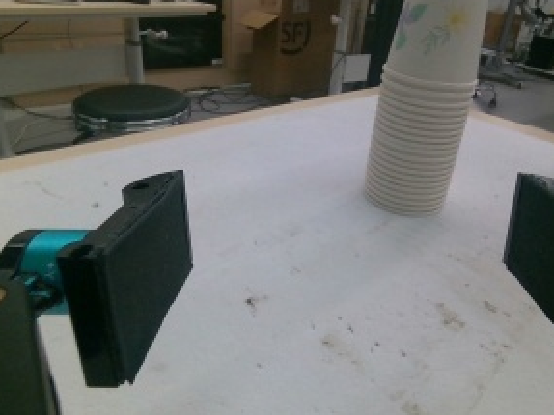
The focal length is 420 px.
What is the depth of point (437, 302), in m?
0.256
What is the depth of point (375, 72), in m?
1.482
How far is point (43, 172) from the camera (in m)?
0.348
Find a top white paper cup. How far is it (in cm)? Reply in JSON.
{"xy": [439, 27], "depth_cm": 28.5}
